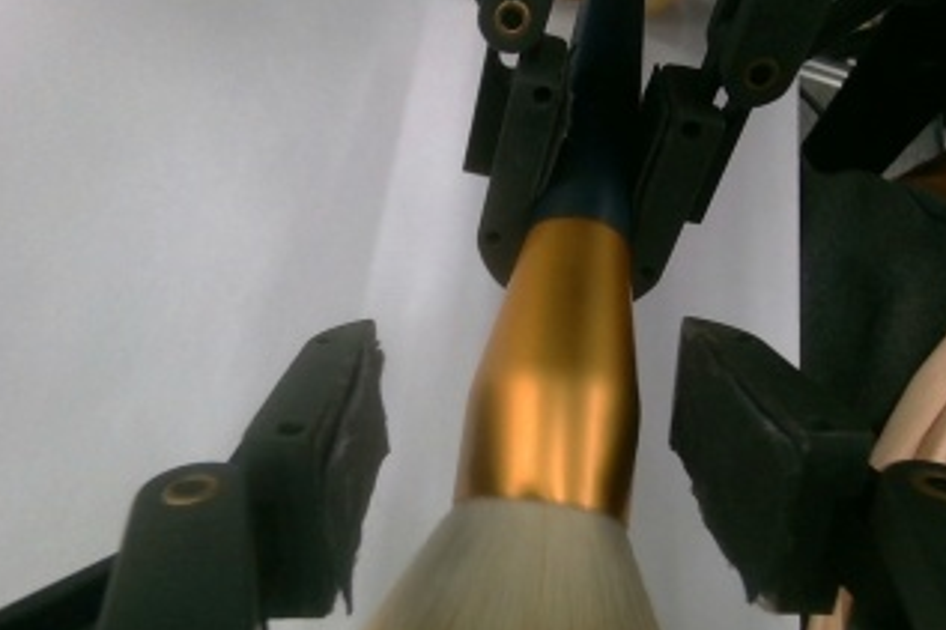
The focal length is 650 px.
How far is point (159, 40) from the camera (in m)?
0.19
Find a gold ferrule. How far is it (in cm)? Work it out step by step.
Pixel: (556, 410)
Opposite edges: (485, 354), (633, 374)
Span in pixels = √((633 − 485)² + (374 − 354)²) = 149 px
True span ≈ 2.1 cm
Depth = focal length × true span / span in pixels = 650 × 2.1 / 149 = 9.2 cm
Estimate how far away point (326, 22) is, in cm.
20.7
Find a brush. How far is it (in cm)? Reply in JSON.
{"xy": [514, 607], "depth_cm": 7.1}
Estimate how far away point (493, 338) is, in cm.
9.6
